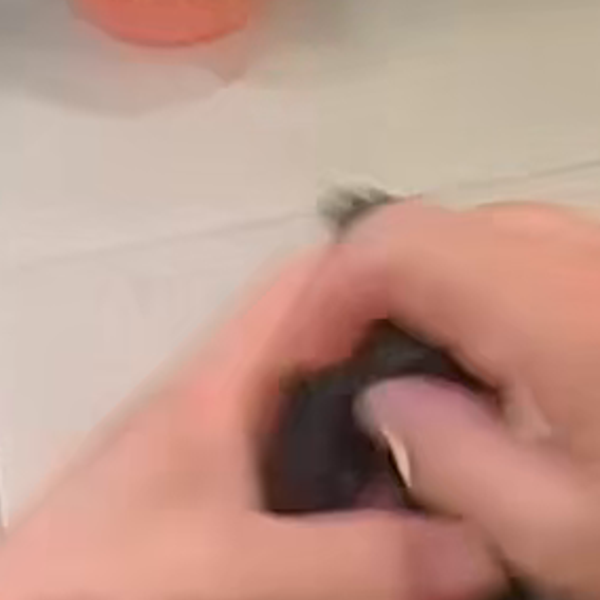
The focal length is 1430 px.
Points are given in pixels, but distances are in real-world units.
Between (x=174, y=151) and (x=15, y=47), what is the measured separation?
20.8cm

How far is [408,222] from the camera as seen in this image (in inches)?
10.42

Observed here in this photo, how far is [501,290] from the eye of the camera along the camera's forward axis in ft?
0.811

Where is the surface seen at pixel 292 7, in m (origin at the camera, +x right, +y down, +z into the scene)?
(-0.007, -0.322, 1.583)

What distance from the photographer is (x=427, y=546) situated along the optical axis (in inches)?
10.97

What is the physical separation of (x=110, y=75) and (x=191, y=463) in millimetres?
1332

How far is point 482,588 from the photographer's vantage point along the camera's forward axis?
0.923 ft

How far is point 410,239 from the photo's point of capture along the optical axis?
10.26 inches

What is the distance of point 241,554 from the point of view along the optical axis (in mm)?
274

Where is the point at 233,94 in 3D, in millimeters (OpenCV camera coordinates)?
(-72, -228, 1604)

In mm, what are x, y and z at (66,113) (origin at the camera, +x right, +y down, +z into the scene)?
(-250, -202, 1584)

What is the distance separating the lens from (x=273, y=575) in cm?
27.3

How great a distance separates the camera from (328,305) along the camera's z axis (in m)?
0.277

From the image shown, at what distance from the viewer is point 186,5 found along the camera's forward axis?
1.571 metres
